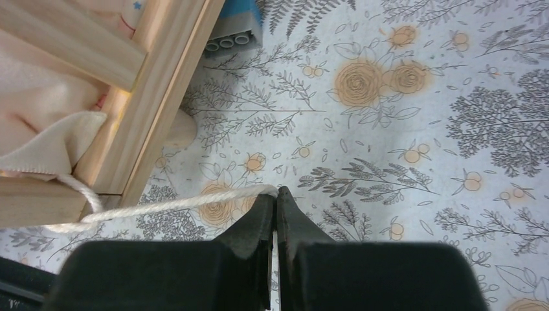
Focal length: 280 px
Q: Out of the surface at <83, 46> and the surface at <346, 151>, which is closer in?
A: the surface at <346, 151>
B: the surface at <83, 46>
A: B: the surface at <83, 46>
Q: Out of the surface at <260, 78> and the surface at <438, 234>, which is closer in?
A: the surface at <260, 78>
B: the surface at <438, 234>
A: B: the surface at <438, 234>
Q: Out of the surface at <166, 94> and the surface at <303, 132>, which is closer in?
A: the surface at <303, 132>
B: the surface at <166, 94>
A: B: the surface at <166, 94>
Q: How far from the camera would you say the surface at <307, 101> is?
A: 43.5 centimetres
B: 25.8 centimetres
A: B: 25.8 centimetres
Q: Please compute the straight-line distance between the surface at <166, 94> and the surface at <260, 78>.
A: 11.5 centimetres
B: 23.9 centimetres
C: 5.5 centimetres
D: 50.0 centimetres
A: A: 11.5 centimetres
